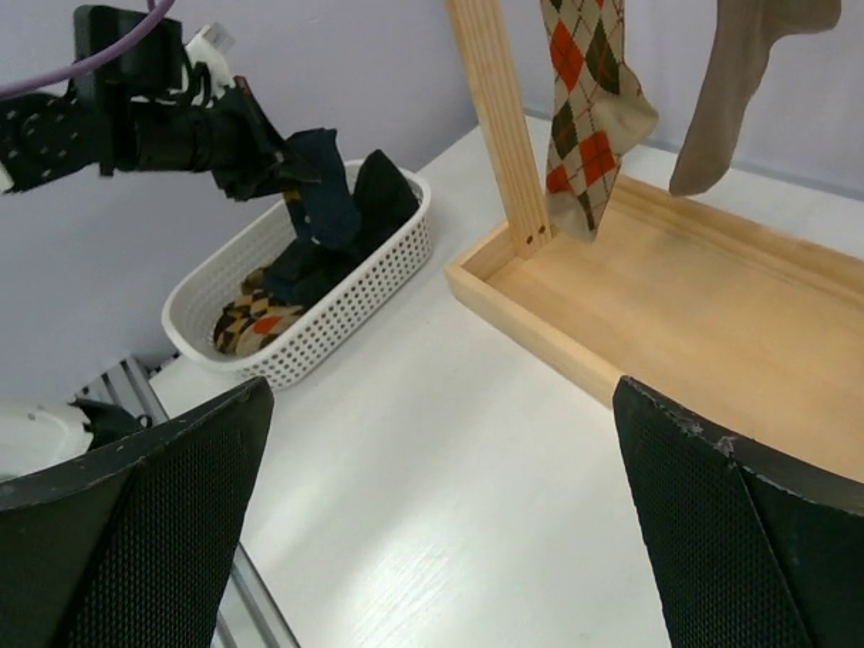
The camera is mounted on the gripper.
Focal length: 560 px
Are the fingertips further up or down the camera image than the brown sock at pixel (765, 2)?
Down
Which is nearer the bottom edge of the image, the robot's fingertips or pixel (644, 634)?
Pixel (644, 634)
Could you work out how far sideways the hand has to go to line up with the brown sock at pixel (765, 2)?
Right by 217 millimeters
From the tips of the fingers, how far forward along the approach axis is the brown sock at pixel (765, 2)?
323 millimeters
